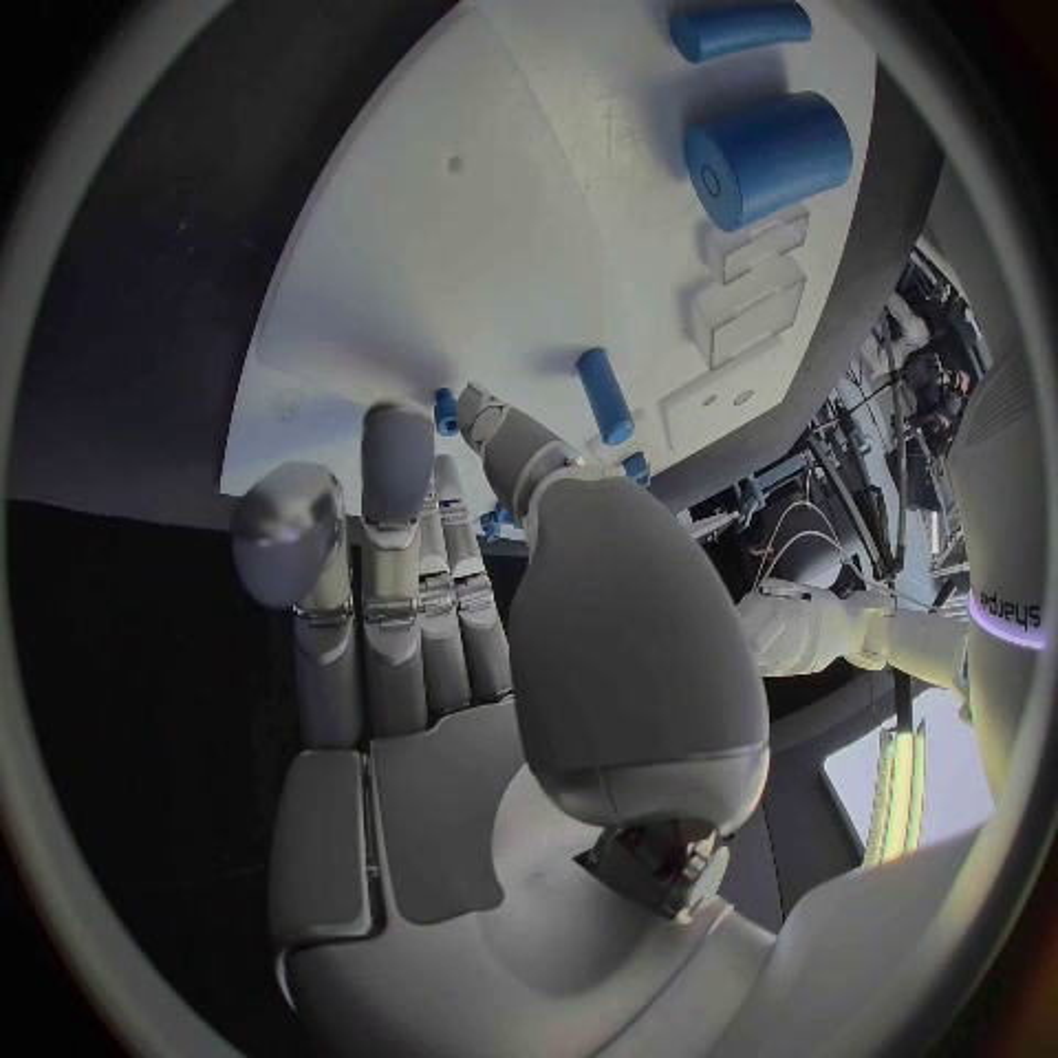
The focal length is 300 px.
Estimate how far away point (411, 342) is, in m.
0.107
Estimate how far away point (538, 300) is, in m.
0.111
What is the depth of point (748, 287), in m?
0.106
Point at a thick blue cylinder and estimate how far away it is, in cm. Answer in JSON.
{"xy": [611, 413], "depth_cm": 12.4}
